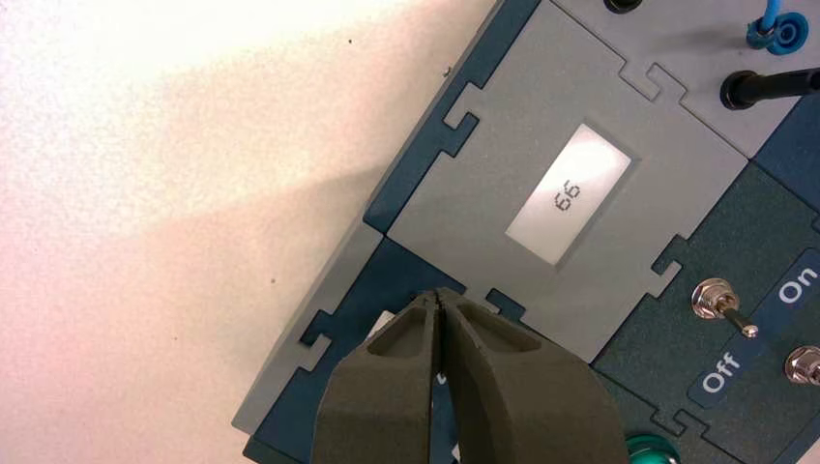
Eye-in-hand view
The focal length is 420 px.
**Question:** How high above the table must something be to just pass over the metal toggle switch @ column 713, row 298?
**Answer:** Its top is 4.4 inches up.

